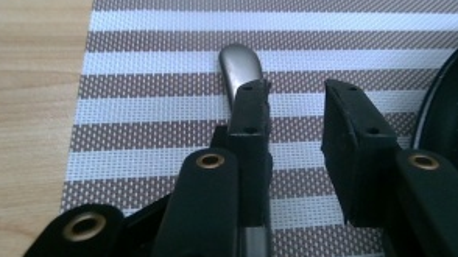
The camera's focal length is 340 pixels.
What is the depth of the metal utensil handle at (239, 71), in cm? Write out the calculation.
Physical span ≈ 1.7 cm
Opposite edges: (223, 76), (260, 65)
Span in pixels = sqrt((260 - 223)^2 + (76 - 65)^2) = 39 px
Distance = focal length * physical span / span in pixels = 340 * 1.7 / 39 = 14.8 cm
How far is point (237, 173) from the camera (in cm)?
6.9
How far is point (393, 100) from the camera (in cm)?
15.5
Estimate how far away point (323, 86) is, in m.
0.15
